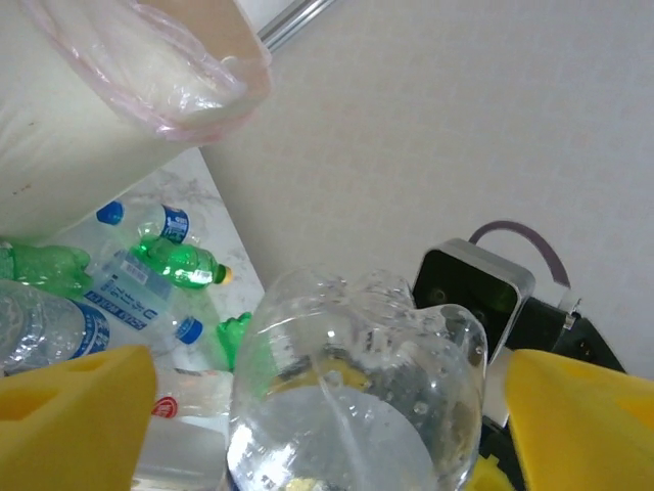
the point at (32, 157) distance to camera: 285 millimetres.
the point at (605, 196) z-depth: 607 millimetres.
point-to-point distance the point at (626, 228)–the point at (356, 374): 678 millimetres.
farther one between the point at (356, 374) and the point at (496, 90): The point at (496, 90).
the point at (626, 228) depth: 597 millimetres.
